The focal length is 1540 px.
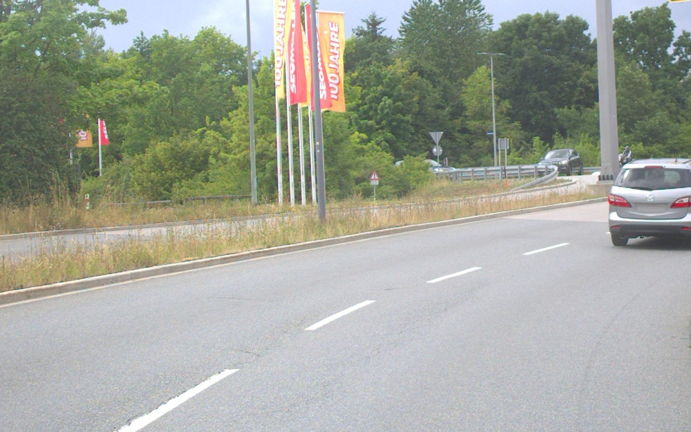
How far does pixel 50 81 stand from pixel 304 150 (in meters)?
17.2

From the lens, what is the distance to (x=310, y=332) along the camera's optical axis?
14.9 m

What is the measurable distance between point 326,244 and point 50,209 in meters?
7.67

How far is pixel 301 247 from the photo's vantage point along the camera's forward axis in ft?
85.6

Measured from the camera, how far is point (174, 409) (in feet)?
33.0

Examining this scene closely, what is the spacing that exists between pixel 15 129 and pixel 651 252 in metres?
17.4

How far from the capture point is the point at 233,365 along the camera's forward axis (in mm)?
12233

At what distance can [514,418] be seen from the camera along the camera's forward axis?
980 centimetres

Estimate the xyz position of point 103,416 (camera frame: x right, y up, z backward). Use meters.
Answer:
(-1.53, -1.26, -9.78)

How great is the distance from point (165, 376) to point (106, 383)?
0.52 m

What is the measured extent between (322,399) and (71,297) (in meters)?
7.63

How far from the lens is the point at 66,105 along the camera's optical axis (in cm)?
3874

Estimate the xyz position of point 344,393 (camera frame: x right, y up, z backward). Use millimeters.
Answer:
(-9, -1238, -10815)

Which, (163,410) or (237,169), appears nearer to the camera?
(163,410)

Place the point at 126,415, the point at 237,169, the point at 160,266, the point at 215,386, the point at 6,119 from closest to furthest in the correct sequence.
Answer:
the point at 126,415
the point at 215,386
the point at 160,266
the point at 6,119
the point at 237,169

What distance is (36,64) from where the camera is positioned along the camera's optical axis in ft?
130

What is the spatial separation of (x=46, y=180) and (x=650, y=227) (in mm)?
17010

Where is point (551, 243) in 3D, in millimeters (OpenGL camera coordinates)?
(3845, -508, -28671)

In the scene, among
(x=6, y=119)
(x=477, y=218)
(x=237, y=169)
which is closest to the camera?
(x=477, y=218)

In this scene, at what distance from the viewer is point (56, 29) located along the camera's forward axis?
38.1 metres

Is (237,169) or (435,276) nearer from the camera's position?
(435,276)

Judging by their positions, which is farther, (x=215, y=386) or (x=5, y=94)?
(x=5, y=94)

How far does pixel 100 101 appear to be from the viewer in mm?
39643
